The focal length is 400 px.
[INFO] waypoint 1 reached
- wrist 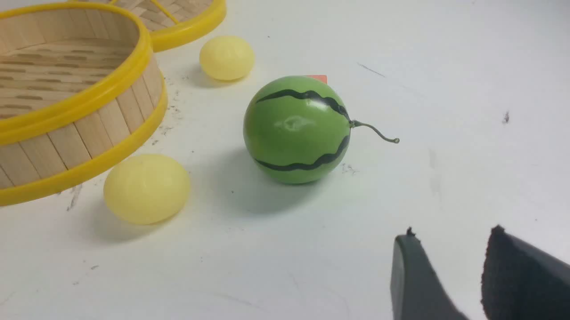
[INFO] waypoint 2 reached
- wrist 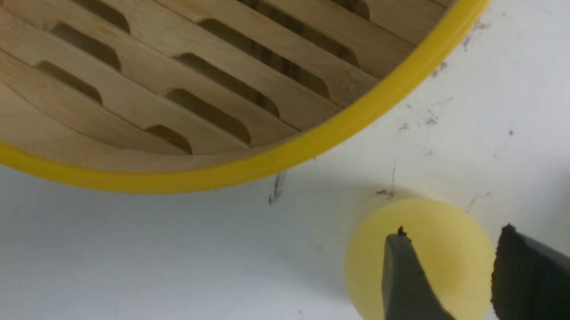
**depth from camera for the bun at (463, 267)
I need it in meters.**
About 0.133 meters.

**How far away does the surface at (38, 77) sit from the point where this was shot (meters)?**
About 0.148 meters.

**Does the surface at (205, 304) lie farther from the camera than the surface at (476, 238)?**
Yes.

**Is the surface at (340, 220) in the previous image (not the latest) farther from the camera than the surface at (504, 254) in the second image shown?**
Yes.

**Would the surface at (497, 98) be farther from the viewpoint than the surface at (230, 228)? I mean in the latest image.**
No.

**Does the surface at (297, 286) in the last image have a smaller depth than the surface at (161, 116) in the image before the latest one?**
Yes.

